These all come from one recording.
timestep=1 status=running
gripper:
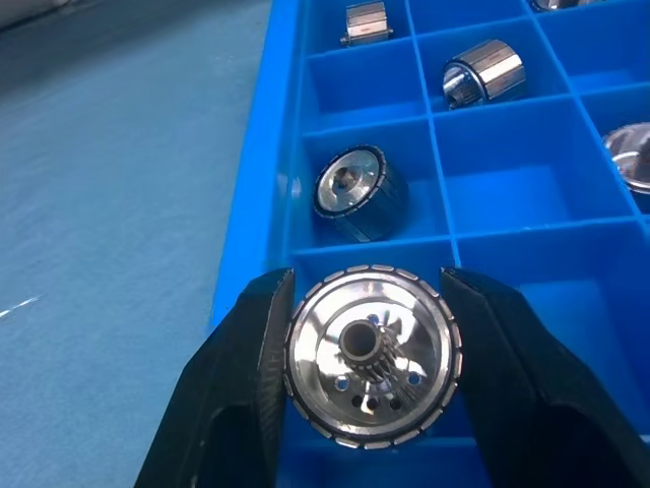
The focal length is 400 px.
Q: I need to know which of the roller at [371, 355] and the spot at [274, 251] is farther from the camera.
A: The spot at [274, 251]
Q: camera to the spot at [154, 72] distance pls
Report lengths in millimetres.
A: 303 mm
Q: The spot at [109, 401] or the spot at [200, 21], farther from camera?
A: The spot at [200, 21]
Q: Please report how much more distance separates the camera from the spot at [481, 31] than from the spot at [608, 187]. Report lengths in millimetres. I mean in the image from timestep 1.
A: 49 mm
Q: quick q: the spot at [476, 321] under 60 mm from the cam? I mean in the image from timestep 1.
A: No
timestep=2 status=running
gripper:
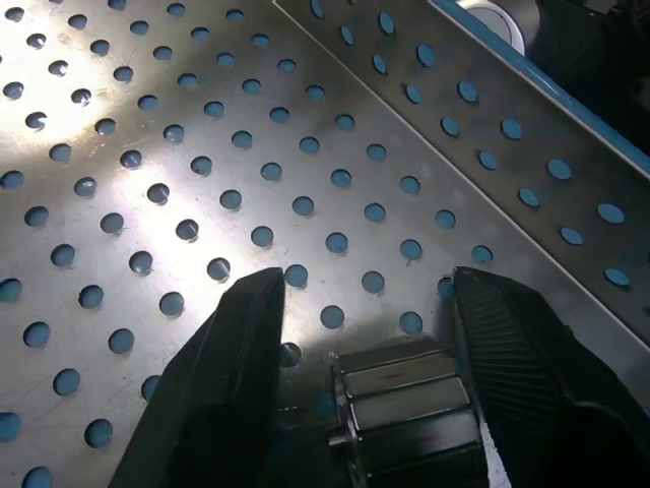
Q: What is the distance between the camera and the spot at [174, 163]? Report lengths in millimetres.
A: 117 mm
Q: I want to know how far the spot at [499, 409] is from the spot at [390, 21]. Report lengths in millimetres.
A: 102 mm
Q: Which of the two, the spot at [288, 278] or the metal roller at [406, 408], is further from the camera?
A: The spot at [288, 278]
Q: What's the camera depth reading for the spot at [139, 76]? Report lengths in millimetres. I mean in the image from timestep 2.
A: 127 mm
